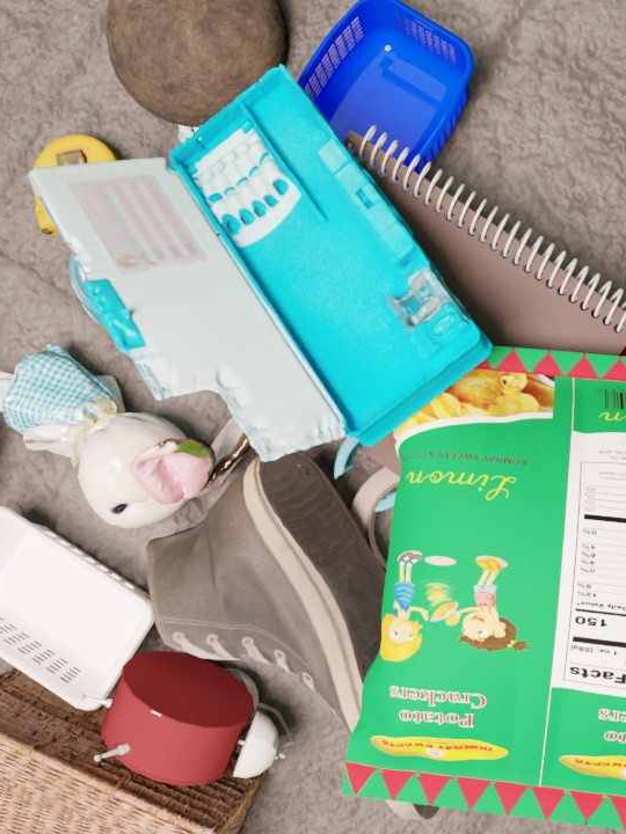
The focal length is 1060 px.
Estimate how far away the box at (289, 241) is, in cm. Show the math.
Endpoints: (31, 174), (489, 351)
Physical size ≈ 27.6 cm
Size in pixels = sqrt((489 - 31)^2 + (351 - 174)^2) = 491 px
Depth = focal length * physical size / size in pixels = 1060 * 27.6 / 491 = 59.6 cm
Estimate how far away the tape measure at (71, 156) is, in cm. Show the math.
Endpoints: (107, 145), (39, 229)
Physical size ≈ 7.4 cm
Size in pixels = sqrt((107 - 39)^2 + (229 - 145)^2) = 108 px
Depth = focal length * physical size / size in pixels = 1060 * 7.4 / 108 = 72.6 cm
